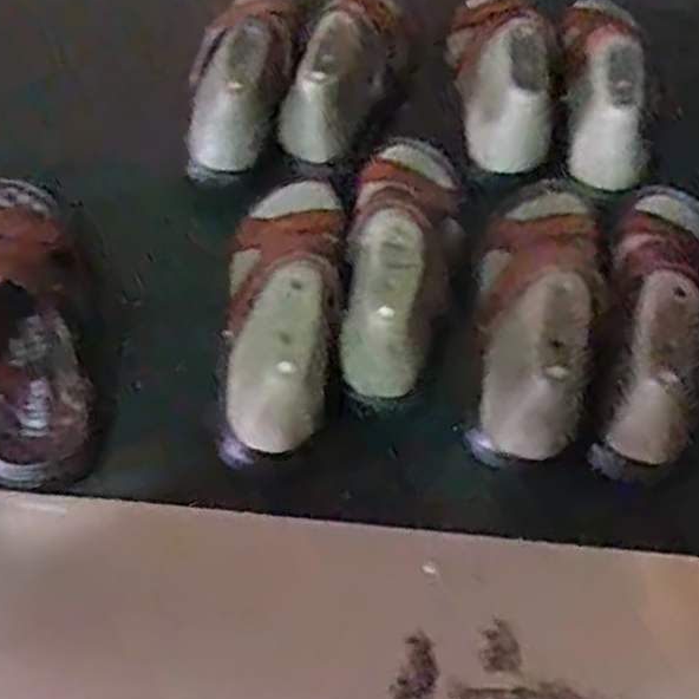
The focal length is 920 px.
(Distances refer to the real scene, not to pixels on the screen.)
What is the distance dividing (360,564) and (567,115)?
47.3 centimetres

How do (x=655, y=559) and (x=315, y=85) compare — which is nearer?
(x=655, y=559)

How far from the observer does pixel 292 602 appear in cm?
64.3

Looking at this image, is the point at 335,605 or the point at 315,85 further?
the point at 315,85

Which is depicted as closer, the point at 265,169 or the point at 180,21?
the point at 265,169

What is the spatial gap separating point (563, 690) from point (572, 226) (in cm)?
38.4

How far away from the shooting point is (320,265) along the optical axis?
68.5cm

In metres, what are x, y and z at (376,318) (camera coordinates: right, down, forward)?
(0.019, -0.023, 0.679)

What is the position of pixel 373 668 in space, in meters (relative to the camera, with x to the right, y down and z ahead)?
(0.015, 0.214, 0.626)

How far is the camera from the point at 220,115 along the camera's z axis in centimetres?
80.7

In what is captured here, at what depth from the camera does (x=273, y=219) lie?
795mm

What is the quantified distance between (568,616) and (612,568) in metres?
0.049

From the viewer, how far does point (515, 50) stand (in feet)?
2.856

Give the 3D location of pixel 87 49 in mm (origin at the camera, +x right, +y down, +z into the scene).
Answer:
(-353, -405, 1205)

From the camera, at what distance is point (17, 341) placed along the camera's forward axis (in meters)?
0.679

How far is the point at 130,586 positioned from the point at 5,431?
16.0 cm

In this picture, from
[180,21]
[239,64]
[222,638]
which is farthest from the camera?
[180,21]

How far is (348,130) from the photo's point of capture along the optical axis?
876 millimetres

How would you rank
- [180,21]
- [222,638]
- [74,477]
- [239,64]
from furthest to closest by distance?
[180,21], [239,64], [74,477], [222,638]

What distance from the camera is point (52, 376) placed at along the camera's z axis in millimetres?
692

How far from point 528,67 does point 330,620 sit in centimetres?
53.3

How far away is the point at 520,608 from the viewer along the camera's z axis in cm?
65.1

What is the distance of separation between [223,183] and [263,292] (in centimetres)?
22.9
